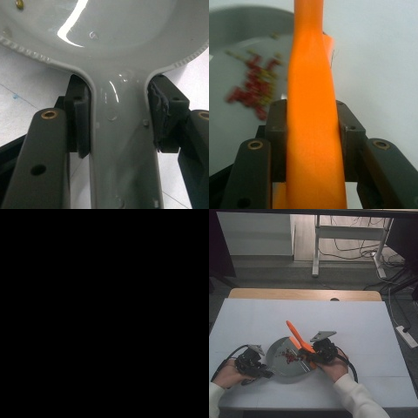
Is it the point at 408,197 or the spatula @ 312,100 that's closer to the camera?
A) the point at 408,197
B) the spatula @ 312,100
Answer: A
Along the viewing direction, how far away is the point at 357,124?
A) 153 millimetres
B) 83 millimetres
Answer: B
Of the two, the point at 353,147 and the point at 344,18, which one is farther back?
A) the point at 344,18
B) the point at 353,147
Answer: A
How far away does the point at 311,161 sit from the point where this was shot?
A) 8 millimetres
B) 16 millimetres
C) 35 millimetres
D) 74 millimetres
Answer: D
How far does the camera sit from the point at 342,26?
A) 214 millimetres
B) 143 millimetres
Answer: A
What's the range from the camera to the point at 360,45?
A) 533 millimetres
B) 202 millimetres
C) 329 millimetres
Answer: B
Length of the straight line joining the point at 342,26 and the spatula @ 312,100?
A) 155 millimetres
B) 27 millimetres
C) 86 millimetres
D) 48 millimetres
Answer: A
